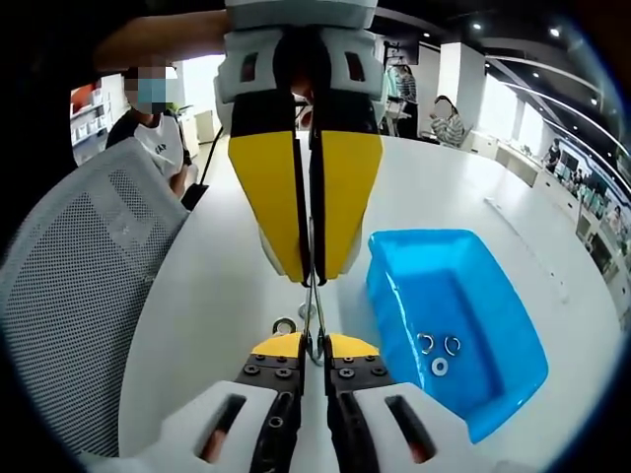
### Range to the surface at (238, 320)?
A: 33.0 cm B: 15.4 cm
B

### If I'm looking through this camera, how far away is the surface at (339, 82)?
A: 10.0 cm B: 6.4 cm
B

### Is the camera more than 9 cm away from the surface at (221, 278)?
A: Yes B: No
A

### Give the depth of the surface at (443, 103) relative to the camera.
A: 58.7 cm B: 151.2 cm C: 242.6 cm D: 94.2 cm
B

### What's the depth to the surface at (162, 220)?
A: 13.8 cm B: 22.7 cm C: 8.4 cm D: 5.1 cm
B

### How far does the surface at (206, 112) lie from the point of view of this shot?
A: 289.0 cm B: 499.2 cm
A

